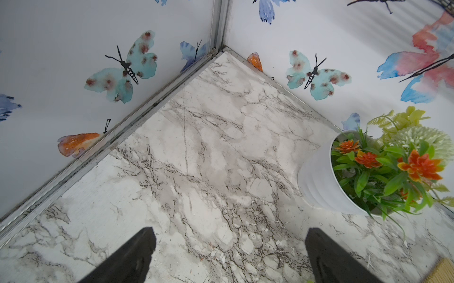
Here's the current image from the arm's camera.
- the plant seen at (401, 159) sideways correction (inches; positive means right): 7.4
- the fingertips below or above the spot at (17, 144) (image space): below
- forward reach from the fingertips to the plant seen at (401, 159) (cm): 8.6
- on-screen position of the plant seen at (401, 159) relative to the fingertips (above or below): above
